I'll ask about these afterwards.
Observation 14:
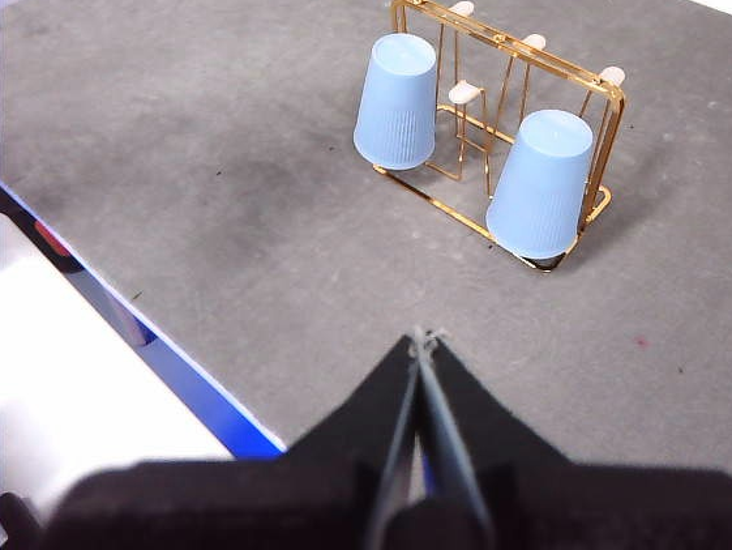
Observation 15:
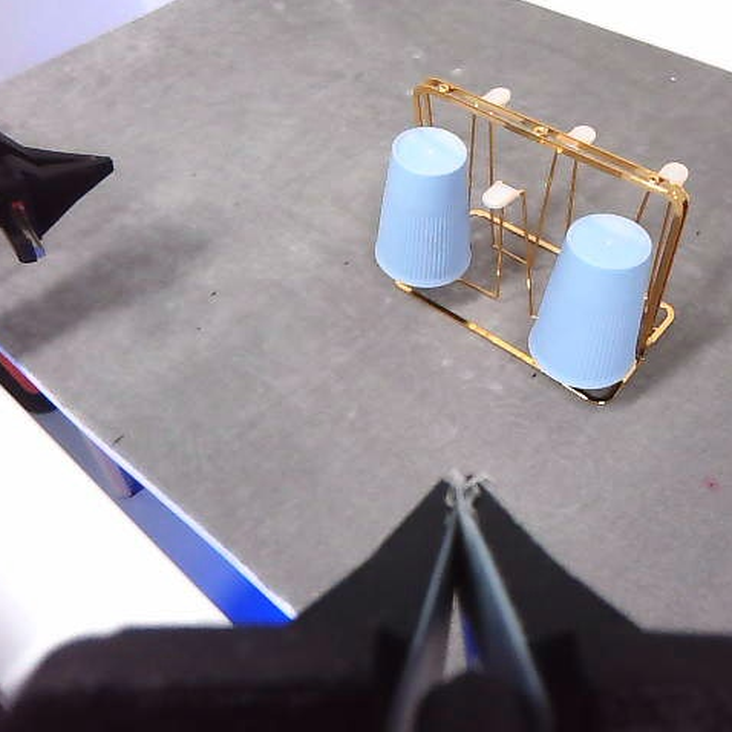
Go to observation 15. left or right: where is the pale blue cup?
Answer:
Right.
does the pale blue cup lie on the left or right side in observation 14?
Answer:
Right.
